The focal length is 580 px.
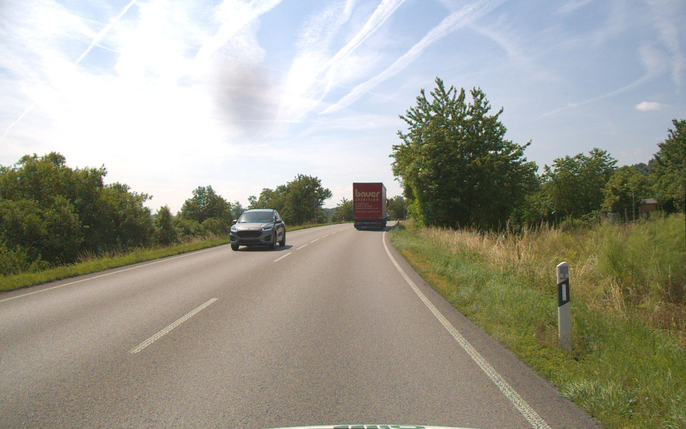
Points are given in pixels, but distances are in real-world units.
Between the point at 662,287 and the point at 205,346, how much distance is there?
669cm

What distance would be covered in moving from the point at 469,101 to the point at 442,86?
6.41ft

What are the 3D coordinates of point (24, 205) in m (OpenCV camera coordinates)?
(-12.77, -0.21, 22.72)

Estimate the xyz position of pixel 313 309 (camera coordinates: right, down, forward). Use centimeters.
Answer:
(-55, 147, 906)

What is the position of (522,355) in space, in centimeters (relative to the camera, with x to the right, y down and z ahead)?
(190, 149, 627)

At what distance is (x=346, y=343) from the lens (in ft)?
22.1

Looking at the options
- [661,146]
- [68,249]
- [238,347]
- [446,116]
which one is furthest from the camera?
[661,146]

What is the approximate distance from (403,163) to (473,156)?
18.7 feet

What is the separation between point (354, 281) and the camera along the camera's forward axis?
12.8 metres

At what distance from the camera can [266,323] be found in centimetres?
797

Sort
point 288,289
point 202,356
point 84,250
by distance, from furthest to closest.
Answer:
point 84,250 → point 288,289 → point 202,356

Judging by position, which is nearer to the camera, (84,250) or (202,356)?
(202,356)

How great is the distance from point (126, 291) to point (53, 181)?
1803 cm

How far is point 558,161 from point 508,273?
45.1 m

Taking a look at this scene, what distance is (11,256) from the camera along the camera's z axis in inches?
817

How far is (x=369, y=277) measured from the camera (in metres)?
13.6

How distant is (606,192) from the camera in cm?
4736

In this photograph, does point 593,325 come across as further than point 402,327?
No

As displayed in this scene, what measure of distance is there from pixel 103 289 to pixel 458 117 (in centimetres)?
2654

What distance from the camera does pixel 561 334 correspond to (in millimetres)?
6712

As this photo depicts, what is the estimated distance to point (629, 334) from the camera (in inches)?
249

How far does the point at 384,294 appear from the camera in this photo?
1081cm

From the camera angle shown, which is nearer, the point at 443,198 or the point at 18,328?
the point at 18,328
